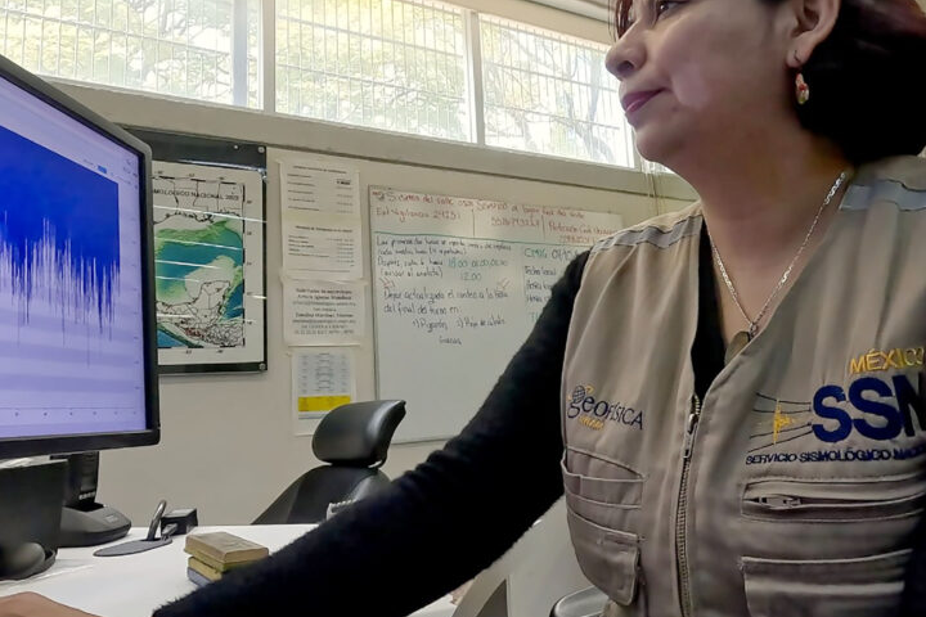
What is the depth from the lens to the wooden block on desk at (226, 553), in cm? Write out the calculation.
Edges: (187, 535), (266, 557)
Actual size across the line of sight ≈ 8.3 cm
Size in pixels = √((266 − 187)² + (557 − 535)²) = 82 px
Focal length ≈ 700 px
Depth = focal length × actual size ÷ size in pixels = 700 × 8.3 ÷ 82 = 70.9 cm
